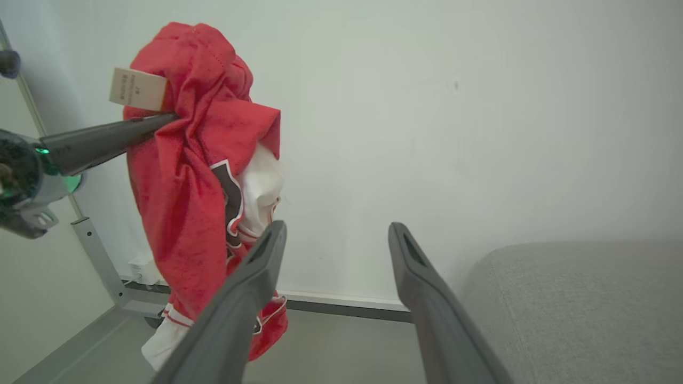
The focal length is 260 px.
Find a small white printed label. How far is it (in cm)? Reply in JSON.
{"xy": [139, 87], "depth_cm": 17.3}
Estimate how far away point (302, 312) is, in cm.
83.5
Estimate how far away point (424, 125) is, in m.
0.522
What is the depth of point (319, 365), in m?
0.652
